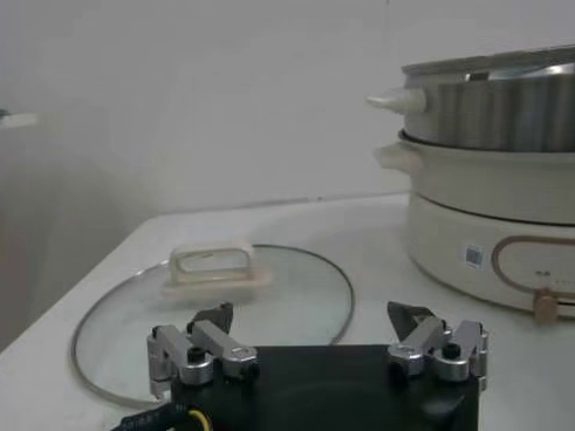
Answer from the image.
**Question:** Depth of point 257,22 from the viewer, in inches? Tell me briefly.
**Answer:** Measured from the camera, point 257,22 is 25.3in away.

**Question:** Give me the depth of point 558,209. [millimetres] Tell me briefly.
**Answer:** Point 558,209 is at a depth of 290mm.

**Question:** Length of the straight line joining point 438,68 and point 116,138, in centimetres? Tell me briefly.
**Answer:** Going straight from point 438,68 to point 116,138 covers 58.9cm.

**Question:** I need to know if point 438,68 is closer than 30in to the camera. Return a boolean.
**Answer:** true

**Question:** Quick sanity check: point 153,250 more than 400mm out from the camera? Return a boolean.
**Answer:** true

